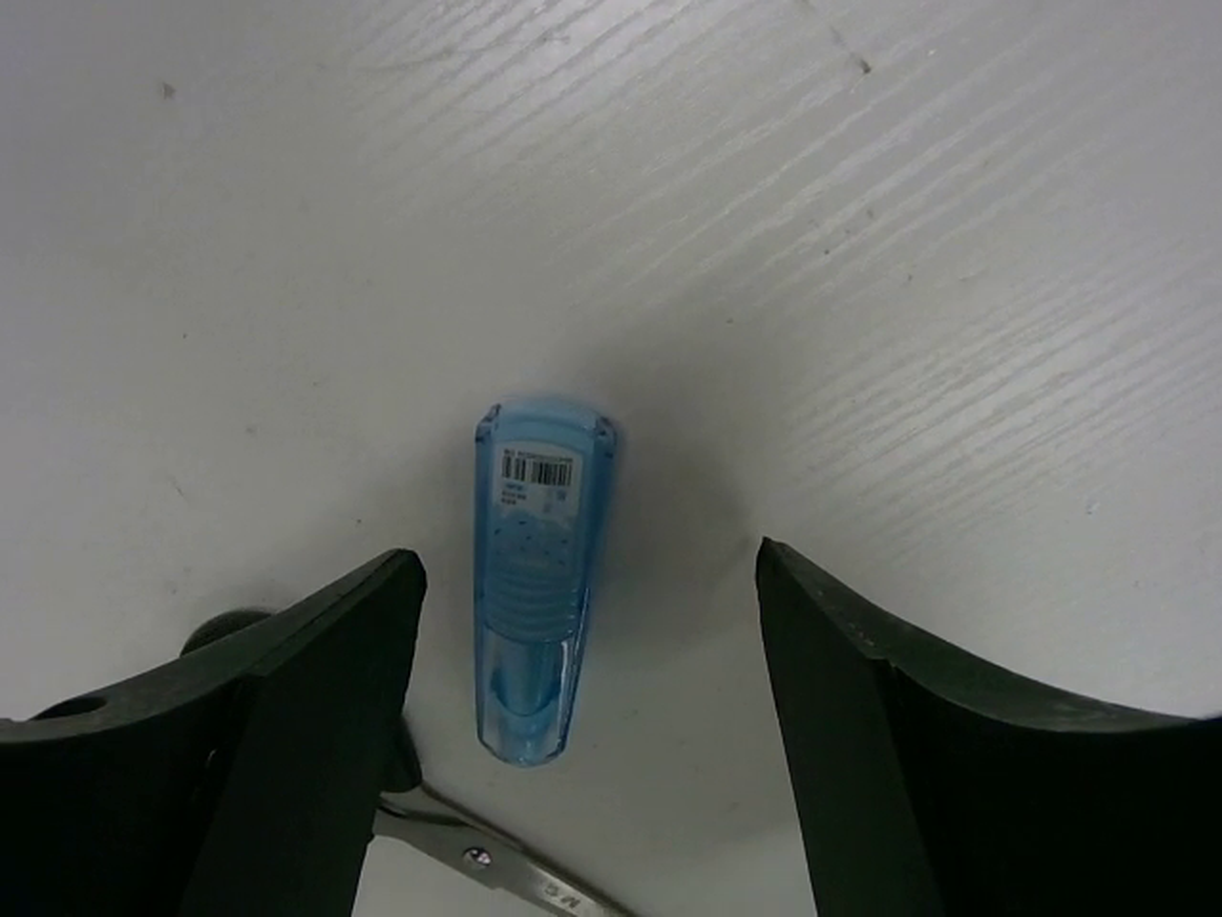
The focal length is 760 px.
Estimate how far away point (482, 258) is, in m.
0.141
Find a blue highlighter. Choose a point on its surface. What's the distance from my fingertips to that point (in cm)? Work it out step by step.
Where the fingertips would meet: pixel (588, 561), depth ≈ 14.9 cm
Blue highlighter: pixel (545, 449), depth ≈ 14.0 cm
Ahead = object depth - fingertip depth = 14.0 - 14.9 = -0.9 cm
Right of the fingertips ≈ -0.8 cm
Down from the fingertips ≈ -2.2 cm
Distance = √(ahead² + right² + down²) = √((-0.9)² + (-0.8)² + (-2.2)²) = 2.5 cm
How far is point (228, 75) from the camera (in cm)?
13.2
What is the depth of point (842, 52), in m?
0.126
